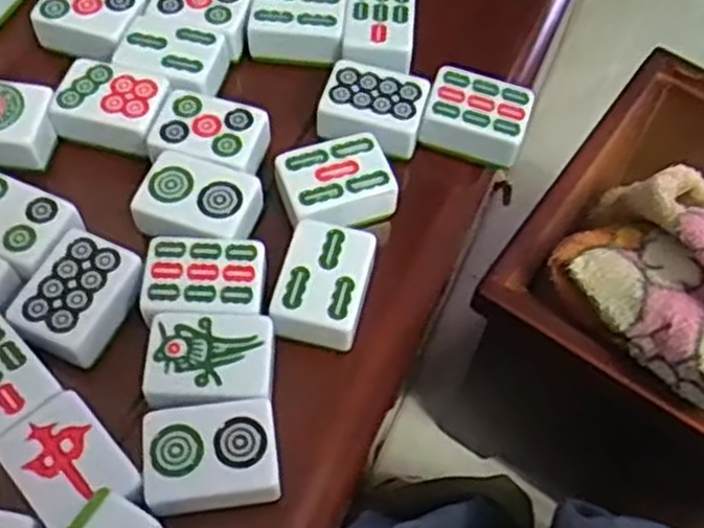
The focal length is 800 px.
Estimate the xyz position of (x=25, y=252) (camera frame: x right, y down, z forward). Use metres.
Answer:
(-0.134, -0.005, 0.330)

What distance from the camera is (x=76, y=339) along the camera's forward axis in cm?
31.2

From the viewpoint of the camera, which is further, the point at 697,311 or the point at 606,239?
the point at 606,239

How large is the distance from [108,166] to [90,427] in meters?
0.145

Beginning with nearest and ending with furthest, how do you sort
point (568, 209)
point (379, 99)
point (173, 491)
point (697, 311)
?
point (173, 491) → point (379, 99) → point (697, 311) → point (568, 209)

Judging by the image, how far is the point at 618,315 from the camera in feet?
1.663

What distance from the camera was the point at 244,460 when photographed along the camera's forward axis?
0.291 metres

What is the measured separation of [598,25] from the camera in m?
1.338

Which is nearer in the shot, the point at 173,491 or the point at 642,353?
the point at 173,491

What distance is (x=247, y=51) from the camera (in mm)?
417

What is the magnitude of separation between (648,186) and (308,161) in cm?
27.0

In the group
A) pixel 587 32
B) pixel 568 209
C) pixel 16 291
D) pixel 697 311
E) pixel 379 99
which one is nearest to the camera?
pixel 16 291

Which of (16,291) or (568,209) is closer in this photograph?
(16,291)

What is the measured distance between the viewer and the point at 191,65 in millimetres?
385

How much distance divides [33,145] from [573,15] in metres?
0.916

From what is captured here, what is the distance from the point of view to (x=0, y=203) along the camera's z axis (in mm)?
342

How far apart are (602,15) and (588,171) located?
2.721 ft

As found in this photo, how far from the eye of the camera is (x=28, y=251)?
1.083 feet

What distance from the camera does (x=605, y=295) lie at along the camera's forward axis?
0.512m

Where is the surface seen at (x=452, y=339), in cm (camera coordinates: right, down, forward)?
(10.4, 7.8, 82.6)

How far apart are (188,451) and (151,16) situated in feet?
0.738

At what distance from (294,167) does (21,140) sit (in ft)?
0.401

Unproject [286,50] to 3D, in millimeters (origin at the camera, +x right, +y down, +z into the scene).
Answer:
(-33, -108, 409)
